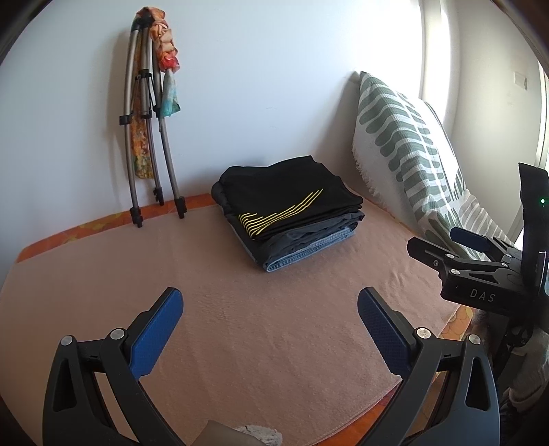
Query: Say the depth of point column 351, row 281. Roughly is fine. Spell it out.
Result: thirty-four centimetres
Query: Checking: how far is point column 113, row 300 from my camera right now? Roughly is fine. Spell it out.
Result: twenty-six centimetres
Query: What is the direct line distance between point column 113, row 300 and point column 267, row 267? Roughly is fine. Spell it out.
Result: twenty-seven centimetres
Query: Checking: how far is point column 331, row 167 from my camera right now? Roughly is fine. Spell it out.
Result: seventy-five centimetres
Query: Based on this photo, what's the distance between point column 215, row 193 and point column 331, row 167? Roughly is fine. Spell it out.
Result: forty-eight centimetres
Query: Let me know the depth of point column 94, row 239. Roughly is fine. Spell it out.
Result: thirty-eight centimetres
